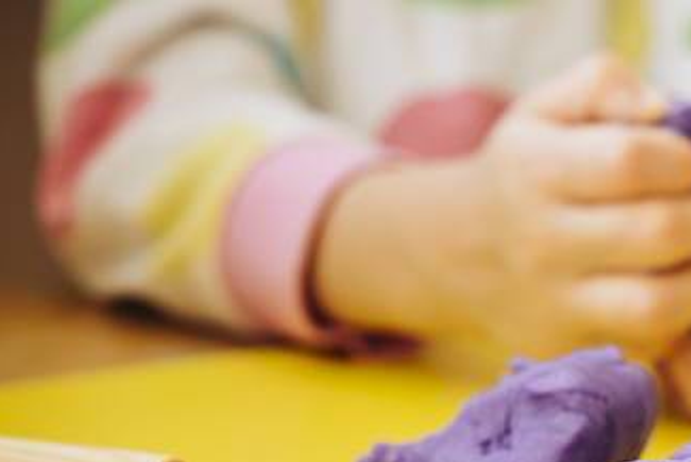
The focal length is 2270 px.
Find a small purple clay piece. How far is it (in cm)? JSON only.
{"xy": [515, 456], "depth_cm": 43.1}
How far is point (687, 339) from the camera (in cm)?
55.7
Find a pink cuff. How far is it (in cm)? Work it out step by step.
Location: (288, 239)
Edge pixels: (279, 335), (298, 141)
Span in the image = √((298 − 279)² + (335 − 141)²) = 195 px
Real span ≈ 5.6 cm
Depth = focal length × real span / span in the image = 2270 × 5.6 / 195 = 65.2 cm
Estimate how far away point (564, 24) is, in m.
0.77
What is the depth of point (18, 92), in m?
0.86
